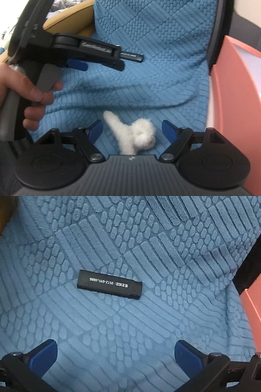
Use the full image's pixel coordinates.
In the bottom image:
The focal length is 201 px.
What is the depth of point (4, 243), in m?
0.19
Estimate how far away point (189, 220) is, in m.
0.23
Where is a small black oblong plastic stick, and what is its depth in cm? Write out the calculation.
Location: (109, 287)
Edges: (78, 278), (141, 291)
Size in pixels = √((141 − 78)² + (291 − 278)²) = 64 px
Physical size ≈ 8.1 cm
Depth = focal length × physical size / size in pixels = 201 × 8.1 / 64 = 25.4 cm
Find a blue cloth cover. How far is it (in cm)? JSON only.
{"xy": [143, 208], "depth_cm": 21.9}
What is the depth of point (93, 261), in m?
0.24
